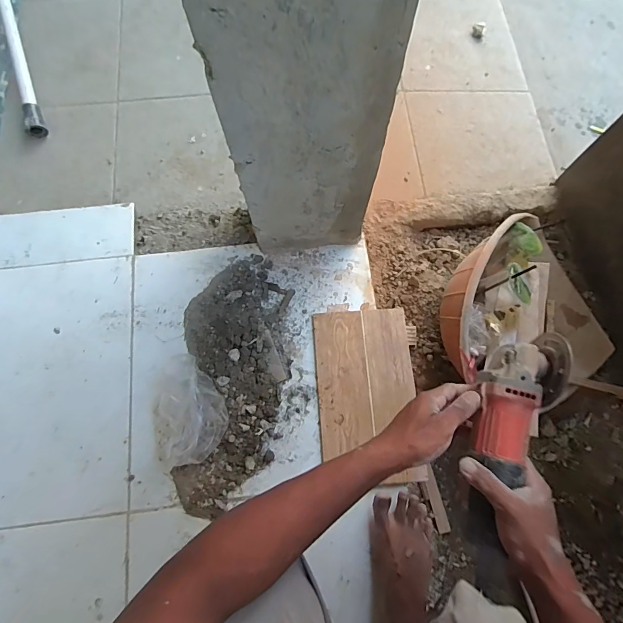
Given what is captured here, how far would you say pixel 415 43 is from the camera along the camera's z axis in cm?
116.7

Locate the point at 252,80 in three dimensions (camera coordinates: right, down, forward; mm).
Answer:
(-64, -251, 406)

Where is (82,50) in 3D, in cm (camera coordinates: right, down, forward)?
(-64.9, -74.0, 106.3)

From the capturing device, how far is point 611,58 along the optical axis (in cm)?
128.2

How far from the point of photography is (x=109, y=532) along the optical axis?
0.658 m

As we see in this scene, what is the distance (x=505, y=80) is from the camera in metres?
1.147

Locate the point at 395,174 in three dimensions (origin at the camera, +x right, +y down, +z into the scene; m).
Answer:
(0.229, -0.374, 1.022)

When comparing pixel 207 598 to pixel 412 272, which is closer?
pixel 207 598

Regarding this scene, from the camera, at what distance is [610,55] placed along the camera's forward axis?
1.286 m

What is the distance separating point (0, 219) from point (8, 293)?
0.656ft

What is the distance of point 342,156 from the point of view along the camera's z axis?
0.546 metres

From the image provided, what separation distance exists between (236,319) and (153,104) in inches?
28.39

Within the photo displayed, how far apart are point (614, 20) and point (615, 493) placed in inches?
62.57

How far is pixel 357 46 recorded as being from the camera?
385 mm

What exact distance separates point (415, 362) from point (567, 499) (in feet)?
1.440

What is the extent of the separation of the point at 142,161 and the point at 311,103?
2.293ft

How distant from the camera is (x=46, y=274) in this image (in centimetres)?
78.5

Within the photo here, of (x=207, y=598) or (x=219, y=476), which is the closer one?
(x=207, y=598)

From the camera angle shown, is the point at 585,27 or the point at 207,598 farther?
the point at 585,27

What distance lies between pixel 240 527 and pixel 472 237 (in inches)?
35.87

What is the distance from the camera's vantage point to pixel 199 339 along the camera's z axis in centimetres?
73.8

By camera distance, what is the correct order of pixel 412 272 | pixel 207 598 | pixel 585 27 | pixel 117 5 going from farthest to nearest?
pixel 585 27
pixel 117 5
pixel 412 272
pixel 207 598

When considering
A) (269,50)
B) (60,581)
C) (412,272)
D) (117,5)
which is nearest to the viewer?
(269,50)
